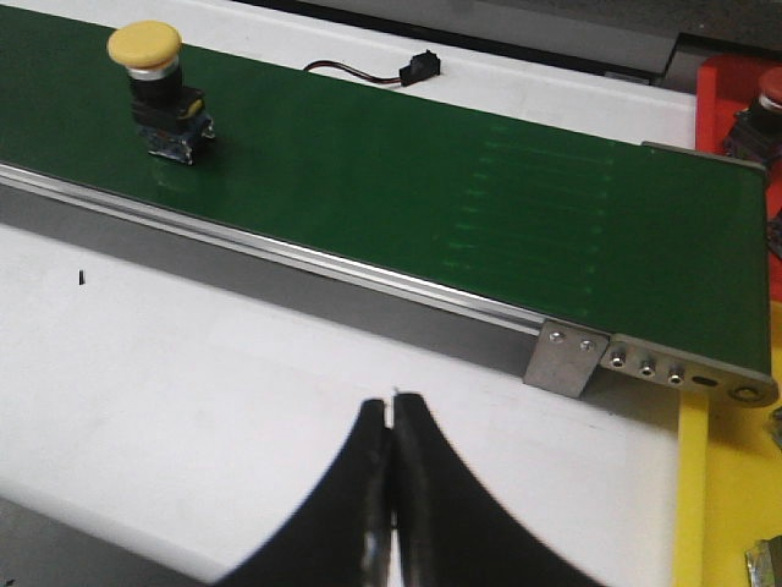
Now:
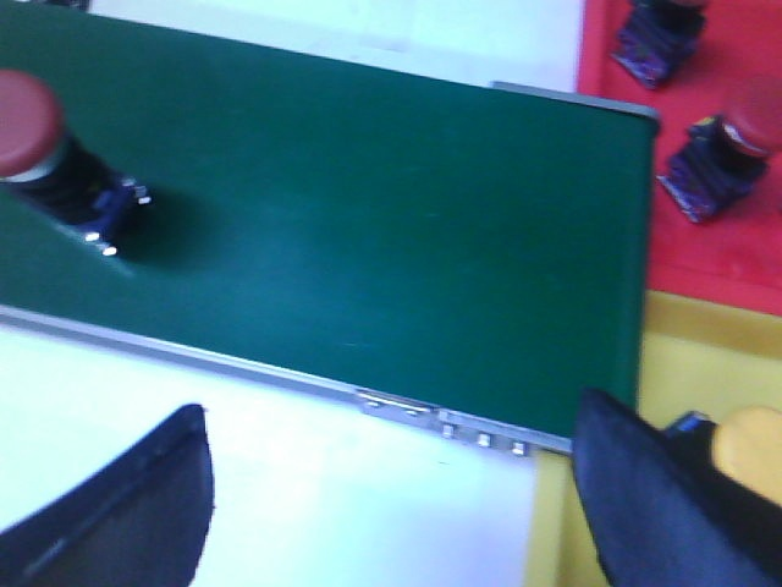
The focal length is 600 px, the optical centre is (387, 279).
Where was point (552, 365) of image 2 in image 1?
[702, 318]
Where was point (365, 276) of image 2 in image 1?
[551, 246]
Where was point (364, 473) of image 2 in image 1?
[523, 425]
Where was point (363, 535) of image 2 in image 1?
[523, 472]
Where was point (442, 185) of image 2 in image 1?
[607, 196]
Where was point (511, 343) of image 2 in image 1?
[667, 300]
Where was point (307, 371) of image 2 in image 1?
[508, 299]
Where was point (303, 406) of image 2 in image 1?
[472, 368]
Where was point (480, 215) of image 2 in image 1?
[637, 217]
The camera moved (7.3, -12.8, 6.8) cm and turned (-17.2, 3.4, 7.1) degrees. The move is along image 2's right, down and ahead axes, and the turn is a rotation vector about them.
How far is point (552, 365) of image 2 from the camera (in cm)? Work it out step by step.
In image 1: (702, 318)
Lens distortion: small
With the camera's turn undone = (702, 318) rotated by (17.2, -3.4, -7.1) degrees = (659, 99)
Shift in y = 99 − 365 = -266 px
Pixels from centre = 99 − 279 = -180 px
Depth = (focal length × move down − pixels from centre × move ahead) ÷ shift = (600 × (-12.8) − (-180) × 6.8) ÷ (-266) = (-7680 − (-1224)) ÷ (-266) = -6456 ÷ (-266) = 24.3 cm
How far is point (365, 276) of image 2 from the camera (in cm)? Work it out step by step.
In image 1: (551, 246)
Lens distortion: small
With the camera's turn undone = (551, 246) rotated by (17.2, -3.4, -7.1) degrees = (506, 39)
Shift in y = 39 − 276 = -237 px
Pixels from centre = 39 − 279 = -240 px
Depth = (focal length × move down − pixels from centre × move ahead) ÷ shift = (600 × (-12.8) − (-240) × 6.8) ÷ (-237) = (-7680 − (-1632)) ÷ (-237) = -6048 ÷ (-237) = 25.5 cm
